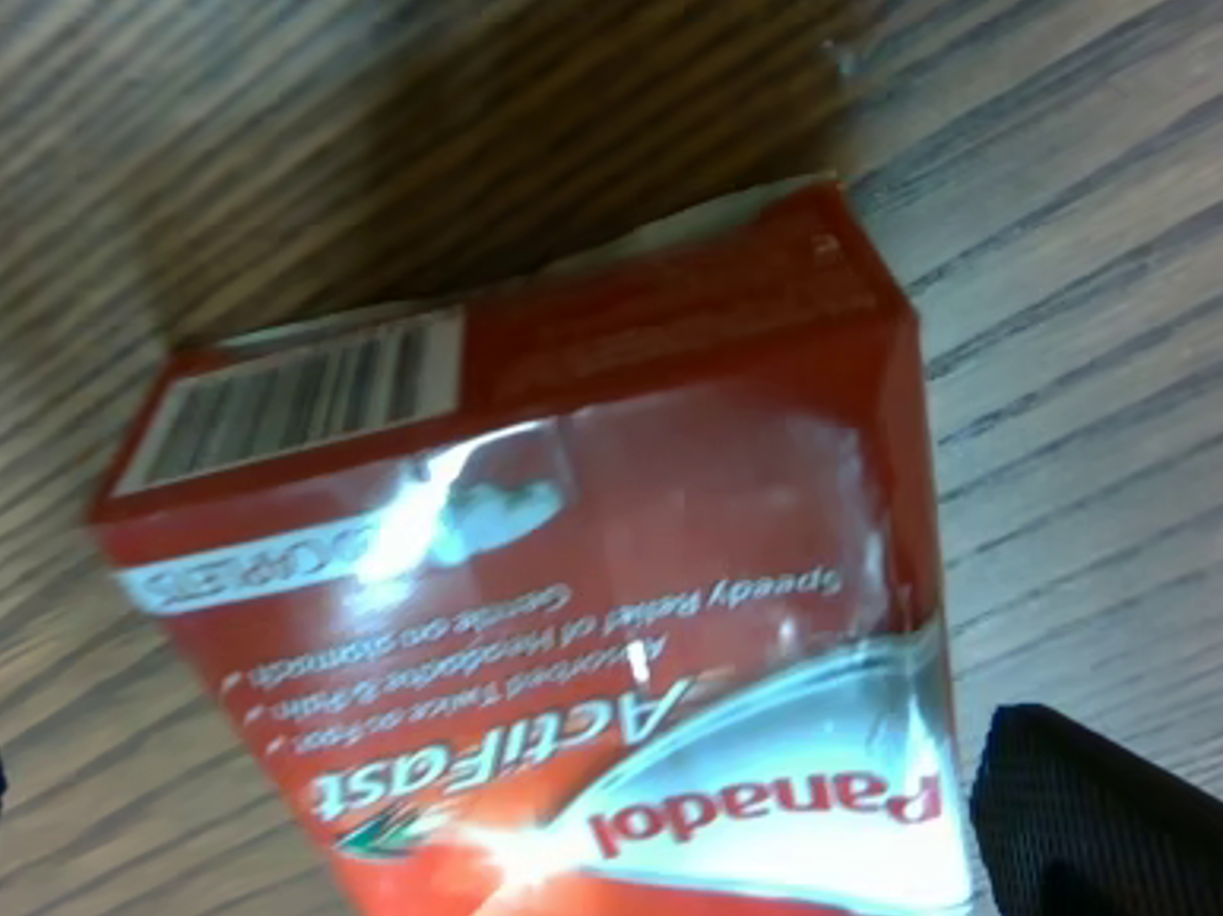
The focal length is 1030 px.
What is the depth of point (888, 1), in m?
0.09
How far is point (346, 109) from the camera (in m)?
0.10
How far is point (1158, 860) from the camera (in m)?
0.07
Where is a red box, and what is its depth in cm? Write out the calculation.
Pixel: (521, 543)
Edge pixels: (168, 633), (937, 550)
Span in the image = sqrt((937 - 168)**2 + (633 - 550)**2) = 773 px
True span ~ 6.8 cm
Depth = focal length * true span / span in the image = 1030 * 6.8 / 773 = 9.1 cm
